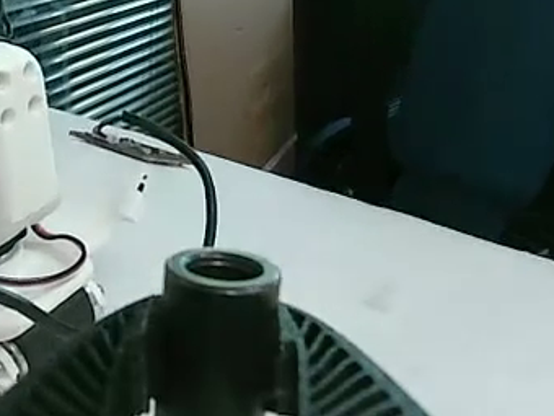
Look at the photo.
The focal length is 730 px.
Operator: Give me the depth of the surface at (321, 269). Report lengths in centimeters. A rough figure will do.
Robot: Maybe 47 centimeters.
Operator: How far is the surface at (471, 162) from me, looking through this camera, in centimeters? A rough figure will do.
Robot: 66 centimeters, roughly.
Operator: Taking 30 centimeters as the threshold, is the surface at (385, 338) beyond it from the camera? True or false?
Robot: True
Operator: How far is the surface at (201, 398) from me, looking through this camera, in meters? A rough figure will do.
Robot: That's 0.13 meters.
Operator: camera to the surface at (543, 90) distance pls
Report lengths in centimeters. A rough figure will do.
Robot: I'd say 62 centimeters.
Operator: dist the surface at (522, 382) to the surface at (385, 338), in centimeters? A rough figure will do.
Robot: I get 7 centimeters.
